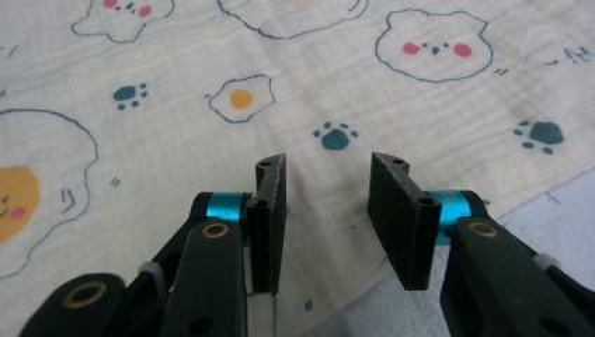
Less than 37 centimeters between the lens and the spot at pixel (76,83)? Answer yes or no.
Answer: yes
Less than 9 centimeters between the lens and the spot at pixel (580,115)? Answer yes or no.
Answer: no
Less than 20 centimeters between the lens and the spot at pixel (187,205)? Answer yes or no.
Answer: yes
